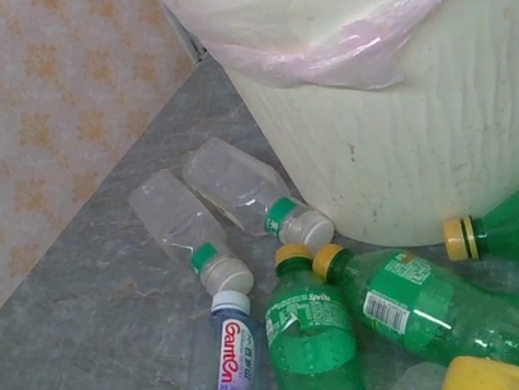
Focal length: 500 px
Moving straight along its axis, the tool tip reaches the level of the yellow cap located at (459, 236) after 23.0 cm.
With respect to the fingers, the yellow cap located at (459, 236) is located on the right.
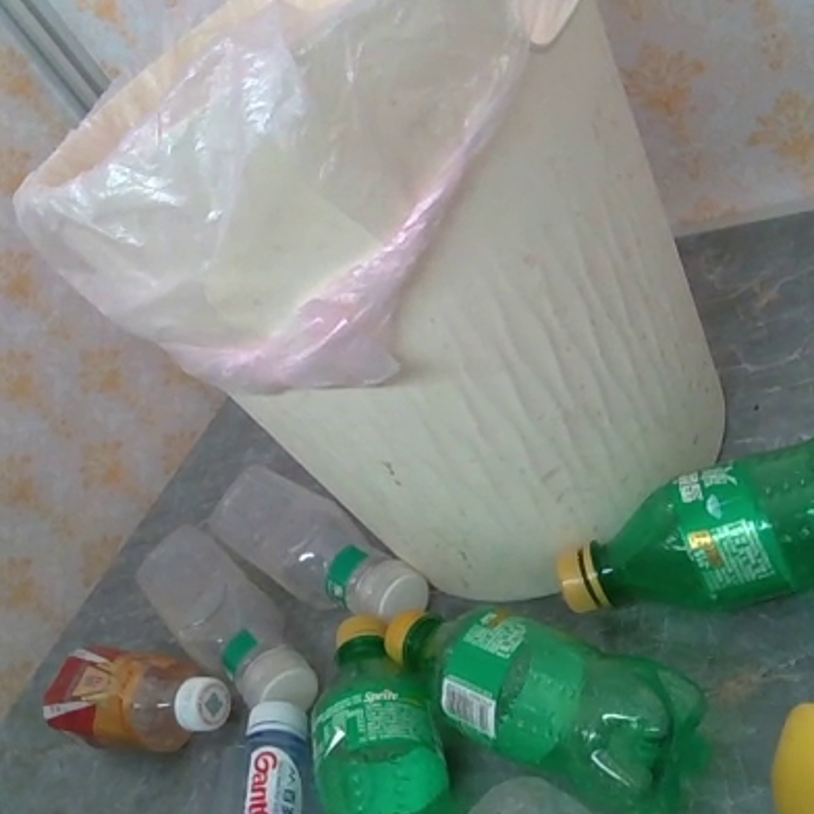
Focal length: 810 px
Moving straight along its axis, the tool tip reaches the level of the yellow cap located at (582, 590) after 24.1 cm.
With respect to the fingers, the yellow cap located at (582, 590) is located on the right.
